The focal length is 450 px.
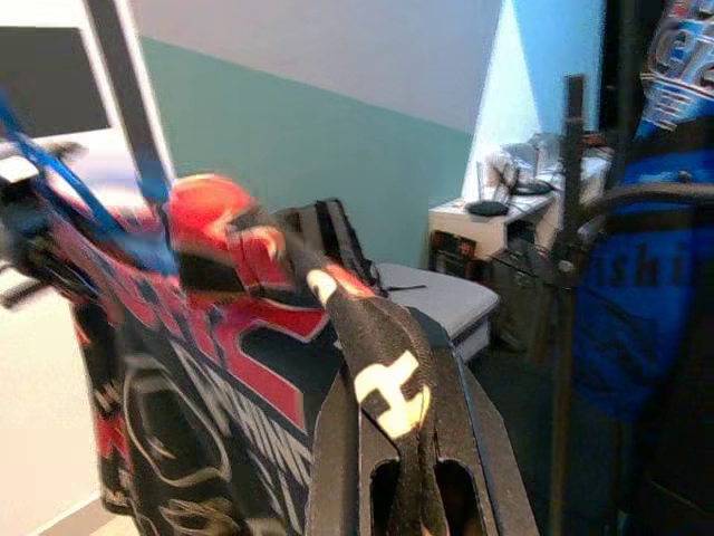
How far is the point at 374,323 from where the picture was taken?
3.23 inches

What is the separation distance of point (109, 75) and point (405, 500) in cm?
124.5

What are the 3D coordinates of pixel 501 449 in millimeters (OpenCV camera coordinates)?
(23, 30, 71)

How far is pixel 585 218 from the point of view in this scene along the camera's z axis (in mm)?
390

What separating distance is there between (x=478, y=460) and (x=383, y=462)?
15 millimetres

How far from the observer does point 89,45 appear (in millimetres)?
1025

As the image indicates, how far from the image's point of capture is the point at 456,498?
0.066 meters

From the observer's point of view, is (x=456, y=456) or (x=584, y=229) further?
(x=584, y=229)

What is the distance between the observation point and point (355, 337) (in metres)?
0.079

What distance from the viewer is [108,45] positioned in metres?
1.045

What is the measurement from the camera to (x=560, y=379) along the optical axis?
45.5cm

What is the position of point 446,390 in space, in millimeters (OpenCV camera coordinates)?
(15, 21, 74)

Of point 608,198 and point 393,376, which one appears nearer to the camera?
point 393,376

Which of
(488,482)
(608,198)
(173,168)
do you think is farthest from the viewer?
(173,168)

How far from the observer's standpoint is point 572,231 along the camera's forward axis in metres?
0.393

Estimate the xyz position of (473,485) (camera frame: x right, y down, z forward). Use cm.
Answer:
(1.8, 3.4, 6.9)

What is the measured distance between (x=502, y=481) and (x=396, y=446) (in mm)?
16

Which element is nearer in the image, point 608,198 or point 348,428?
point 348,428

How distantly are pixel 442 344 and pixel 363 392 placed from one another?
0.051 feet

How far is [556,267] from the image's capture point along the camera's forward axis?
0.408 m

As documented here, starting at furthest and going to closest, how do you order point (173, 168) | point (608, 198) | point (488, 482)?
1. point (173, 168)
2. point (608, 198)
3. point (488, 482)
